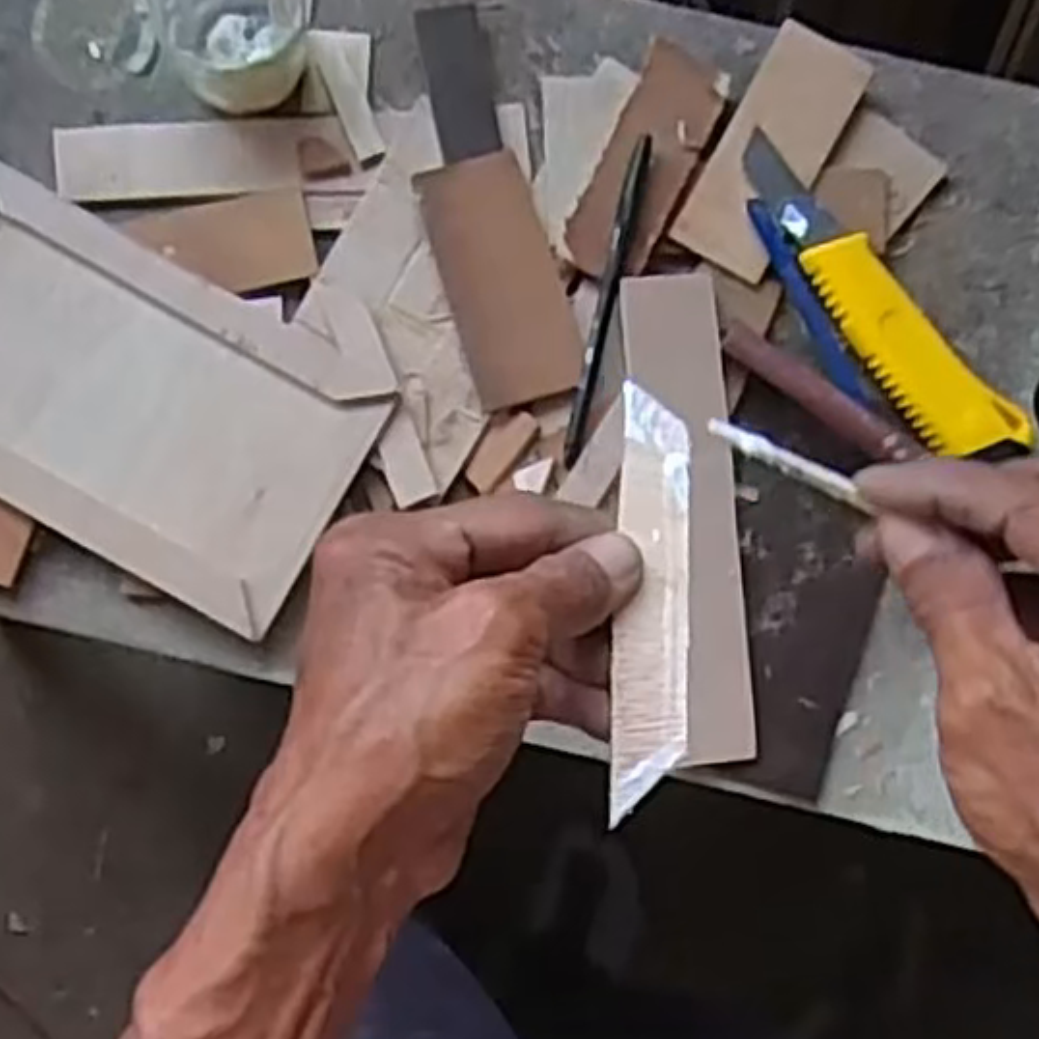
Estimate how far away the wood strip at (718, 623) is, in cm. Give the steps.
Edges: (661, 274), (718, 766)
Actual size across the view ~ 22.2 cm
Size in the image = sqrt((718 - 661)**2 + (766 - 274)**2) = 495 px
Focal length ~ 1310 px
Distance = focal length * actual size / size in the image = 1310 * 22.2 / 495 = 58.8 cm
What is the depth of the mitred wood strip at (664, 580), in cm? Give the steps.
Edges: (628, 379), (620, 824)
Actual size across the view ~ 12.1 cm
Size in the image = sqrt((628 - 620)**2 + (824 - 379)**2) = 445 px
Distance = focal length * actual size / size in the image = 1310 * 12.1 / 445 = 35.6 cm
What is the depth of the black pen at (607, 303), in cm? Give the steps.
Edges: (647, 134), (565, 469)
Actual size across the view ~ 15.4 cm
Size in the image = sqrt((647 - 565)**2 + (469 - 134)**2) = 345 px
Distance = focal length * actual size / size in the image = 1310 * 15.4 / 345 = 58.5 cm
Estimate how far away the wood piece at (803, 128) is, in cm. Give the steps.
Edges: (833, 40), (709, 262)
Actual size across the view ~ 11.4 cm
Size in the image = sqrt((833 - 709)**2 + (262 - 40)**2) = 254 px
Distance = focal length * actual size / size in the image = 1310 * 11.4 / 254 = 58.8 cm
